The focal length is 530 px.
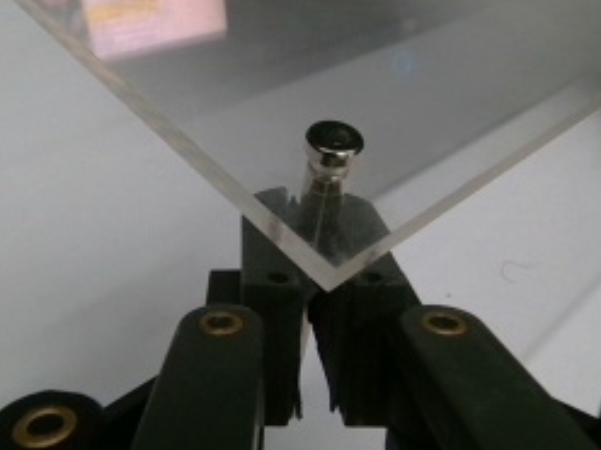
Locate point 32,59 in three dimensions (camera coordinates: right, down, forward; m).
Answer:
(-0.090, -0.056, 0.173)

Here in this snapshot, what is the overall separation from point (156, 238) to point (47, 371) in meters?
0.046

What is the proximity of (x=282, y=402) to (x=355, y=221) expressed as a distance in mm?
32

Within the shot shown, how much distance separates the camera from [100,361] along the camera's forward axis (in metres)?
0.126

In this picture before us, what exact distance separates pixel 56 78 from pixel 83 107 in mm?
15

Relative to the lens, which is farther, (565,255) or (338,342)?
(565,255)

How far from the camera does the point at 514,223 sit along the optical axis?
7.66 inches

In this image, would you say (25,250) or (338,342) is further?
(25,250)

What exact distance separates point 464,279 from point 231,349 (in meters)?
0.121

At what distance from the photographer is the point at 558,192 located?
0.212 m

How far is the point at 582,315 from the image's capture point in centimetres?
17.9

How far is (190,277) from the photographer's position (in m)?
0.146

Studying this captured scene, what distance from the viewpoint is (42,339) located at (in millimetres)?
125

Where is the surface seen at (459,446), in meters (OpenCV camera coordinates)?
(0.018, 0.025, 0.059)

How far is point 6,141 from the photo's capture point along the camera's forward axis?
0.153 m

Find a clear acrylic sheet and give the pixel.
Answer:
(432,88)

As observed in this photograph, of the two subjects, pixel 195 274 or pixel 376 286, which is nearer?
pixel 376 286

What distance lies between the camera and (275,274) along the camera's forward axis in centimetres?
8.8
